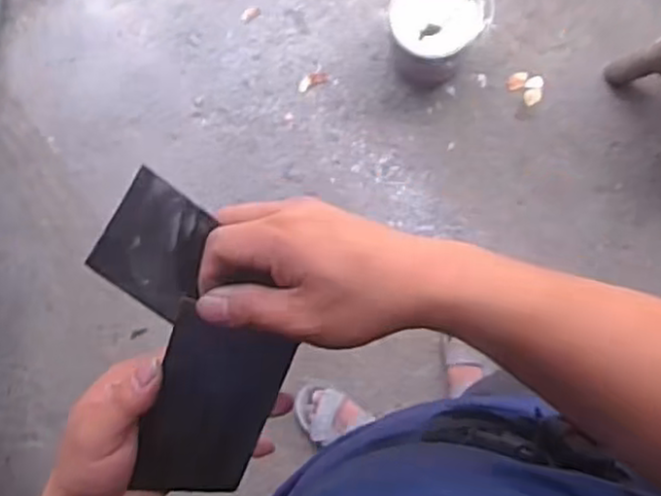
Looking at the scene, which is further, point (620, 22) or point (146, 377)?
point (620, 22)

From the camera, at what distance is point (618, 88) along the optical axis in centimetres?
143.4

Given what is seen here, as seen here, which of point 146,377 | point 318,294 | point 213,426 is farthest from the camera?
point 213,426

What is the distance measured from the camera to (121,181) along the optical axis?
1476mm

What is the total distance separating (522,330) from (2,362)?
1.365 meters

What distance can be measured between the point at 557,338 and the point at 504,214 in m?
1.110

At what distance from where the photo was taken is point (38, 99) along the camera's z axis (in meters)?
1.499

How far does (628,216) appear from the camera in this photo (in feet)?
4.705

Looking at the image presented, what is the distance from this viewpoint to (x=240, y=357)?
41.2 cm

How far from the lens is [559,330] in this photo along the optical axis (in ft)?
1.168

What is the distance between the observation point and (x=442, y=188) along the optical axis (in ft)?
4.737

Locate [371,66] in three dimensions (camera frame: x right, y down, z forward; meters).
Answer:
(0.082, -0.364, 1.470)

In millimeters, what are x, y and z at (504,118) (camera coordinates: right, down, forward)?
(339, -254, 1444)

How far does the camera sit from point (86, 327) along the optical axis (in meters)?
1.506

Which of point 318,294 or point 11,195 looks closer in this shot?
point 318,294

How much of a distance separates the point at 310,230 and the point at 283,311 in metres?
0.044

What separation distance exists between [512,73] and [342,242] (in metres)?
1.191

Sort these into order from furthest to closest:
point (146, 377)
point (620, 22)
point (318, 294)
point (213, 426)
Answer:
point (620, 22)
point (213, 426)
point (146, 377)
point (318, 294)

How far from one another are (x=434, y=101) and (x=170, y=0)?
1.955 feet

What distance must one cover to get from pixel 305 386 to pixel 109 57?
31.12 inches

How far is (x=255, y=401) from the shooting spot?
43.1 centimetres

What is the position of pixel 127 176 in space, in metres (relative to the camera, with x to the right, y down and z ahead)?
(-0.412, -0.145, 1.470)

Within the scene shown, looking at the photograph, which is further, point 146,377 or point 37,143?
point 37,143
